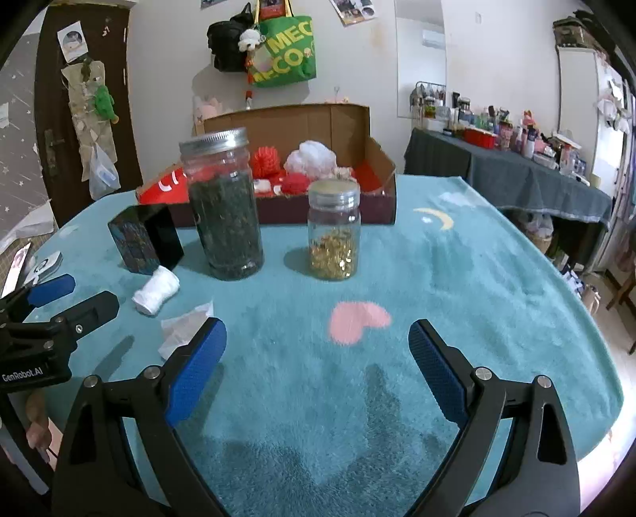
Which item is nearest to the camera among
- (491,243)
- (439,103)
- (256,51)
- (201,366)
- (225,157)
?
(201,366)

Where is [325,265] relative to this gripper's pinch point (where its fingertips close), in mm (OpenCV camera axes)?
(7, -27, 74)

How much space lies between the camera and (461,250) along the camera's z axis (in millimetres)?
237

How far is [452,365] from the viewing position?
0.230ft

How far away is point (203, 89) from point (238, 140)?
1427 mm

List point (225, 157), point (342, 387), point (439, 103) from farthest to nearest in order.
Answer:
point (439, 103) > point (225, 157) > point (342, 387)

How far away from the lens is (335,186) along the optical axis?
0.599 ft

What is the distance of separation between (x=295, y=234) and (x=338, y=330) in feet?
0.459

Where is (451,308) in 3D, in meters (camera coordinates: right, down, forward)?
(0.108, 0.044, 0.171)

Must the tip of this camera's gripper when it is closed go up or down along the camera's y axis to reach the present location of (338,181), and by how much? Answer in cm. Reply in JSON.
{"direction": "up", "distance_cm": 9.4}

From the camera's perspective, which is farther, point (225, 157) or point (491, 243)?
point (491, 243)

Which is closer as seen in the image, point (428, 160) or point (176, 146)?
point (428, 160)

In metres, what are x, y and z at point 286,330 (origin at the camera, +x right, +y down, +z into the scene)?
(-0.020, 0.054, 0.166)

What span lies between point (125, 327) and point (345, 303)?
0.631ft

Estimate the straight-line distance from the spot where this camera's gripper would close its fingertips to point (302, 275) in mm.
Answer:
90

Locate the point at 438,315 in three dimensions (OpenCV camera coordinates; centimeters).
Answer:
(9.3, 4.7, 16.7)

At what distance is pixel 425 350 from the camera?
9.2cm

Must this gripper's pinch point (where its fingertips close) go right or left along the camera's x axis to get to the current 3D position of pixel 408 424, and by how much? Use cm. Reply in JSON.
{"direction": "right", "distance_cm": 4.9}

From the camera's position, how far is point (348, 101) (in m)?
1.109

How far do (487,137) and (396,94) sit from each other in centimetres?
56.0

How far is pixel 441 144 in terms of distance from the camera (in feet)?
2.717

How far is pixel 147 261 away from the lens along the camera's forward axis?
21.1cm

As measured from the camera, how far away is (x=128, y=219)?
7.40 inches

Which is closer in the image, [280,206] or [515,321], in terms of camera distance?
[515,321]

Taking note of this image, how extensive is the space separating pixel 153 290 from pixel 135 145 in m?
1.794

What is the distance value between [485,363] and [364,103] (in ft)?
4.415

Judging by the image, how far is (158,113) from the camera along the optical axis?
1170 mm
